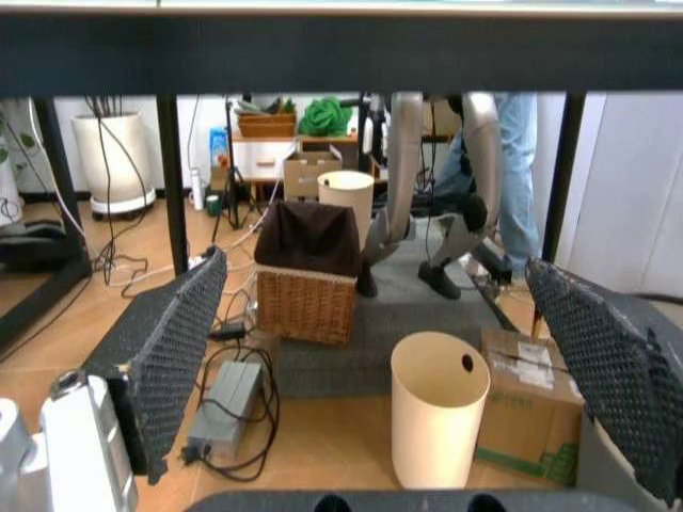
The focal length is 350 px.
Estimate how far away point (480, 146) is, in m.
1.122
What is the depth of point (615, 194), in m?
1.422
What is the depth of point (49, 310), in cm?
147.8
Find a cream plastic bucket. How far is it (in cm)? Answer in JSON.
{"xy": [440, 373], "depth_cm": 91.5}
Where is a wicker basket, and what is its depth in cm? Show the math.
Position in the image: (304, 304)
Edges: (258, 299), (353, 312)
Span in pixels = √((353 − 258)² + (312 − 299)²) = 96 px
True span ≈ 29.5 cm
Distance = focal length × true span / span in pixels = 350 × 29.5 / 96 = 107.6 cm
